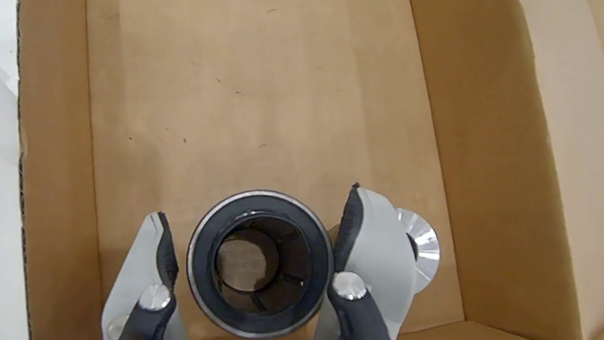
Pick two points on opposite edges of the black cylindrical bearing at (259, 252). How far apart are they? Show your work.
Actual size ≈ 4.9 cm
Opposite edges: (259, 191), (259, 337)
Size in pixels = 337 − 191 = 146 px
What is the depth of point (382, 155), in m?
0.196
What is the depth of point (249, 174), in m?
0.187
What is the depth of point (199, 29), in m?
0.193
